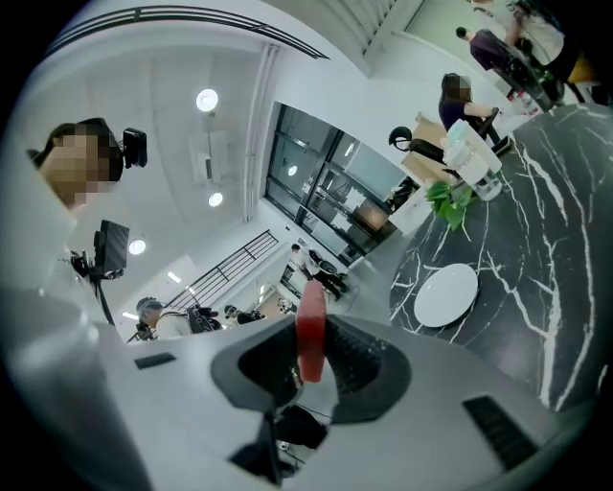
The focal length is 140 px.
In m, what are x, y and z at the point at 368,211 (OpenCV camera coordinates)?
(1.530, -0.856, 3.620)

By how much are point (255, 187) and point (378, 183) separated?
4297 mm

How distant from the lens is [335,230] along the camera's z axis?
456.4 cm

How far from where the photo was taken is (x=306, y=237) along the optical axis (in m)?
5.247

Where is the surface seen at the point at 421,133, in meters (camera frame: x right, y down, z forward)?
(1.802, -1.778, 1.645)

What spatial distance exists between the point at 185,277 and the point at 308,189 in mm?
5345

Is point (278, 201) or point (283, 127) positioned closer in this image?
point (283, 127)

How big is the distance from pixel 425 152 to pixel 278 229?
544.2 cm

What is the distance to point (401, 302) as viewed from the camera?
356 mm

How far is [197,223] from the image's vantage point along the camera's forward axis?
4.911m

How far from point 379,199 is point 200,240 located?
695.1 centimetres

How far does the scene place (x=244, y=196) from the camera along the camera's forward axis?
5.065 m

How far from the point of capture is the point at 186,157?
120.53 inches

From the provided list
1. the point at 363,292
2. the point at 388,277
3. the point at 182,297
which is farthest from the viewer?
the point at 182,297

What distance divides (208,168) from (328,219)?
12.297 ft

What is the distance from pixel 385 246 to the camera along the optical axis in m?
3.318

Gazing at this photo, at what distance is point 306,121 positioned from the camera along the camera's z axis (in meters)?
3.140

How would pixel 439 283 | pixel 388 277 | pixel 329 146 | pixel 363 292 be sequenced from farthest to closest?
pixel 329 146 → pixel 363 292 → pixel 388 277 → pixel 439 283

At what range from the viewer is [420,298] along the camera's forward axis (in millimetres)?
283

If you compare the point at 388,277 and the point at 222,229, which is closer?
the point at 388,277

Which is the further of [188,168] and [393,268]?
[188,168]

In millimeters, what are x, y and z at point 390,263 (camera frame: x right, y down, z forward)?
(1479, 357, 2468)

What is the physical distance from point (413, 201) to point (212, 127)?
5.352 metres
